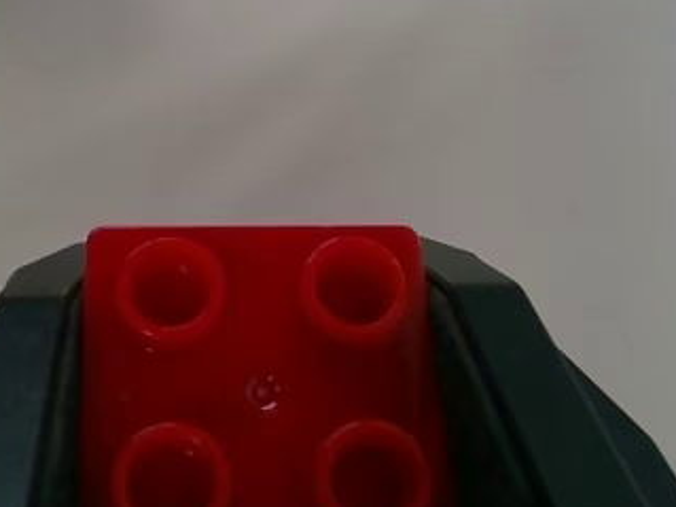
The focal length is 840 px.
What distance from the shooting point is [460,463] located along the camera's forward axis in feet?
0.241

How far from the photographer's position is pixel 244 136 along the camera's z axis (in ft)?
0.626

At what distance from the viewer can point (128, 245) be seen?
0.252ft

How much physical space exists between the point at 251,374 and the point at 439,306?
1.8cm

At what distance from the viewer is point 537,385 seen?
70 millimetres

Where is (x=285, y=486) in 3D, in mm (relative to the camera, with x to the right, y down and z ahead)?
(-5, 20, 73)

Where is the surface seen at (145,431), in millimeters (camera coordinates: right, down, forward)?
(-16, 15, 70)

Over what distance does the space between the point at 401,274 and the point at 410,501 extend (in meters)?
0.020

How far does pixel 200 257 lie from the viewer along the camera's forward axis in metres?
0.076

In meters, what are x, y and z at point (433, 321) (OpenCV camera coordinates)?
(0.008, 0.006, 0.079)

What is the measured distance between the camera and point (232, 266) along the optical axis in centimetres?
7.8

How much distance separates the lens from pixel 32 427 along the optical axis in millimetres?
61

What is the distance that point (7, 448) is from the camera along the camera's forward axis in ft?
0.195

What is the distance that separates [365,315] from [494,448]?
0.74 inches

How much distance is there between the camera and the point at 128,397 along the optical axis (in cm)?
7.3
